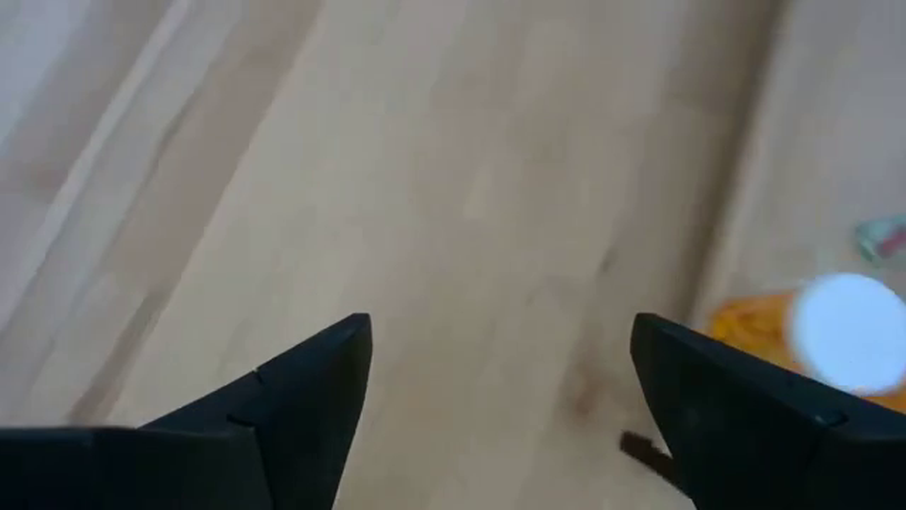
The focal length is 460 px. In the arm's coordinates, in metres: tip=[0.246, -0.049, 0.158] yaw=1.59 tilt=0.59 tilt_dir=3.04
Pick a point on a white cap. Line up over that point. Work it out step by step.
White cap: pixel (847, 313)
Where the gripper would land: (453, 357)
Offset right in the picture ≈ 0.142 m
Offset up in the picture ≈ 0.013 m
Picture right, in the arm's axes = (cos(yaw), sin(yaw)) = (cos(1.59), sin(1.59)) = (-0.019, 1.000)
Picture up, in the arm's axes = (-sin(yaw), cos(yaw)) = (-1.000, -0.019)
Move = offset right · picture right + offset up · picture up = 0.142 · (-0.019, 1.000) + 0.013 · (-1.000, -0.019) = (-0.016, 0.142) m
New position = tip + move = (0.246, -0.049) + (-0.016, 0.142) = (0.230, 0.093) m
Length of the move = √((-0.016)² + 0.142²) = 0.143 m
Lined up before the move (within 0.02 m)? 0.143 ≥ 0.02, so no
